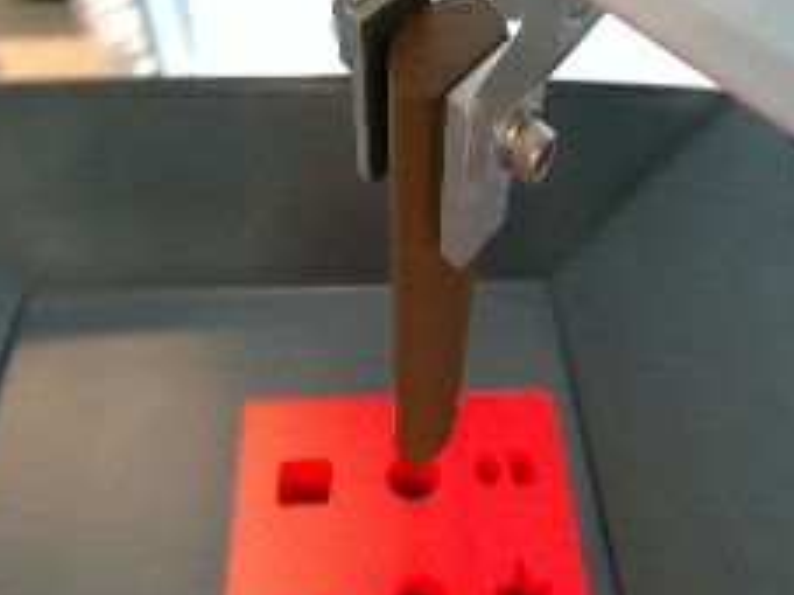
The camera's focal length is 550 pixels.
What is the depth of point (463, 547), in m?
0.35
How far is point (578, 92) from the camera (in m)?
0.43
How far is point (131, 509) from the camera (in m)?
0.40
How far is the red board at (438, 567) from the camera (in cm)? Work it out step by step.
Real size ~ 22.4 cm
Endpoints: (229, 567), (582, 567)
Apparent size = 582 - 229 = 353 px
Depth = focal length * real size / apparent size = 550 * 22.4 / 353 = 34.9 cm
